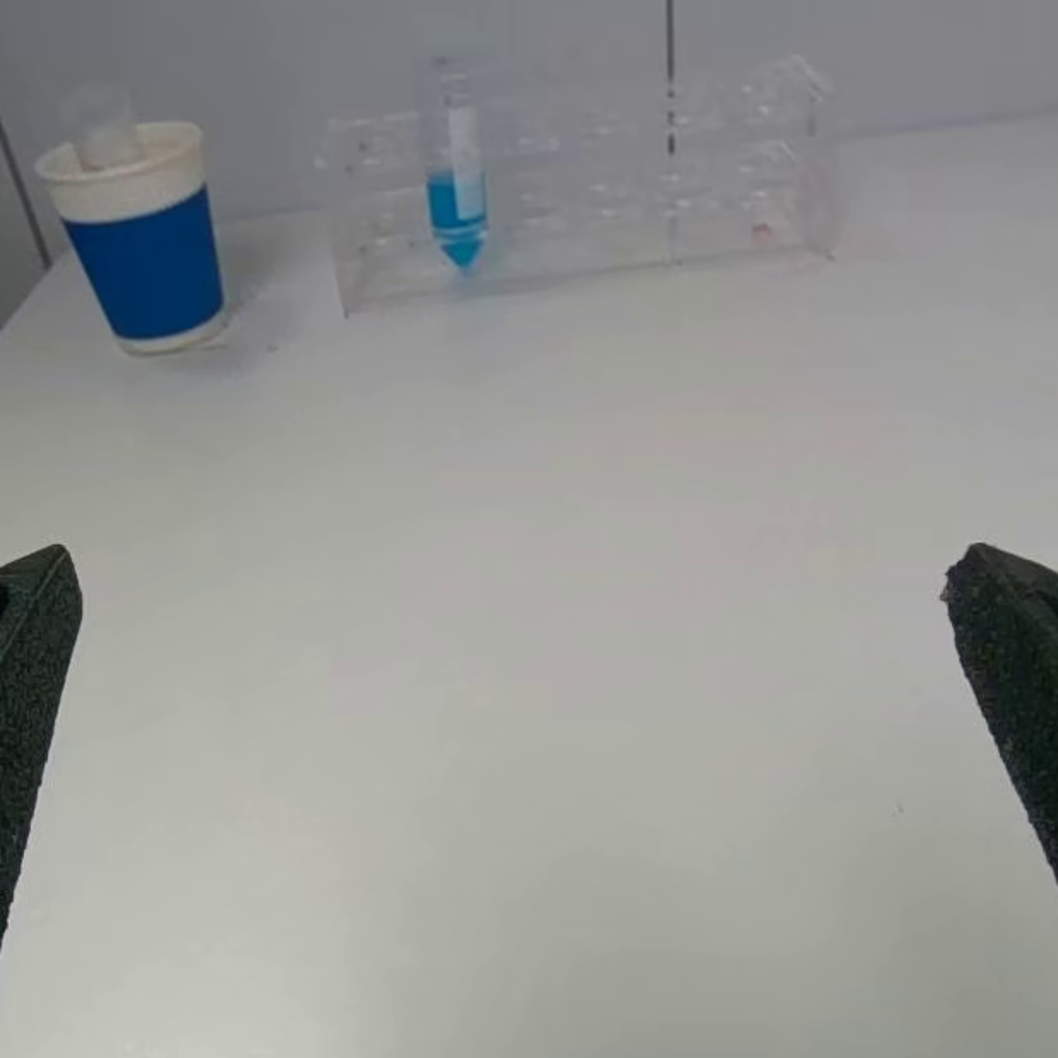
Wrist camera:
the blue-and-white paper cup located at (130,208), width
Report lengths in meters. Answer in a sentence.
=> The width of the blue-and-white paper cup located at (130,208) is 0.064 meters.
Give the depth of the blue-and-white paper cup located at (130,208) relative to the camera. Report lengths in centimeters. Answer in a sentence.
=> The camera is separated from the blue-and-white paper cup located at (130,208) by 50.3 centimeters.
